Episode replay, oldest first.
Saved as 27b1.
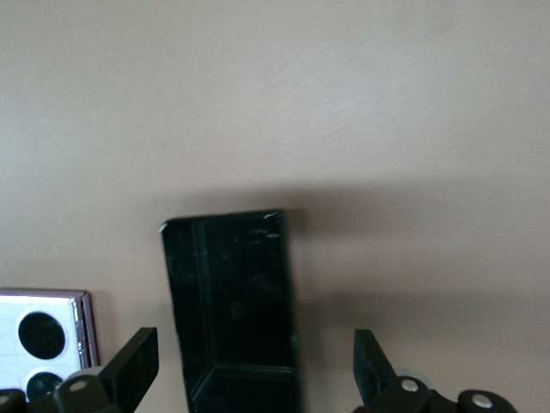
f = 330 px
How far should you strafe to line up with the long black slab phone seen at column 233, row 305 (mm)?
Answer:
Left by 14 mm.
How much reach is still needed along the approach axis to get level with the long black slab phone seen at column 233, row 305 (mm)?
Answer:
About 20 mm.
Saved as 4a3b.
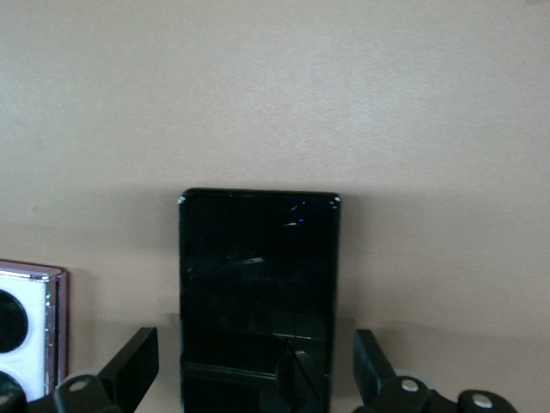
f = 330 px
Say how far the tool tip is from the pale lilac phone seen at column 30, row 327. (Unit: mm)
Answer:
About 106 mm.
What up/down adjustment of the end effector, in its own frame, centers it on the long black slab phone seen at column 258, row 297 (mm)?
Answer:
Up by 26 mm.
